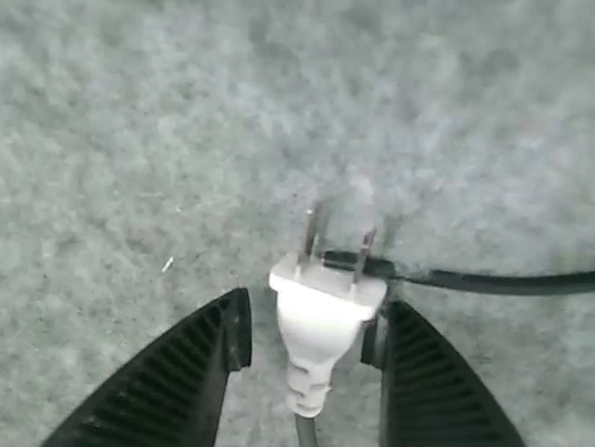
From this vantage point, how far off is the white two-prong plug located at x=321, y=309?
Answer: Approximately 4.3 inches
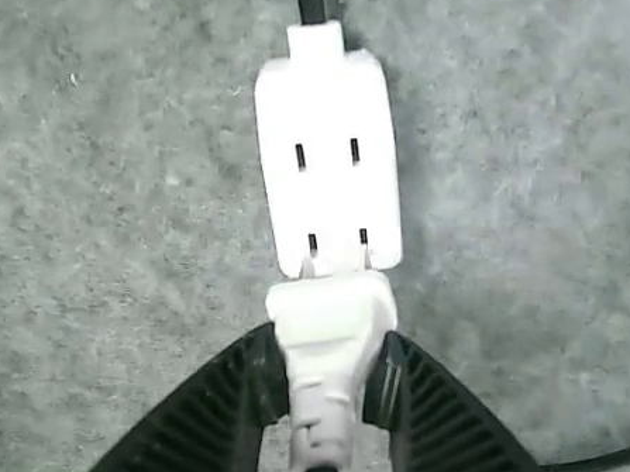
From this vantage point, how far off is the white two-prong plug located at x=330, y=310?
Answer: Approximately 4.8 inches
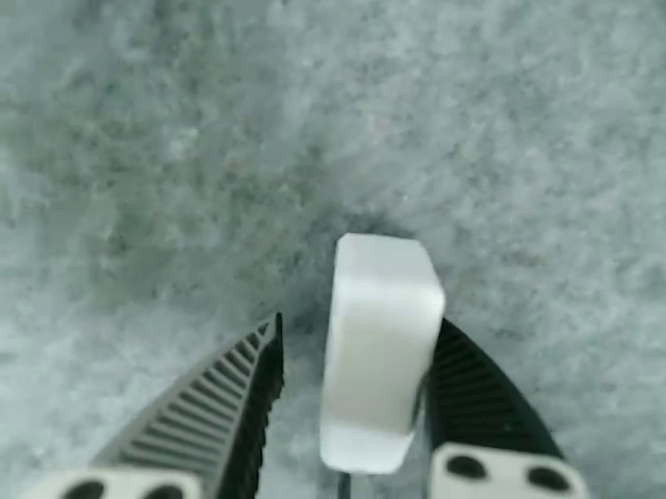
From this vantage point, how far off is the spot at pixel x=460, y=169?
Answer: Approximately 4.3 inches
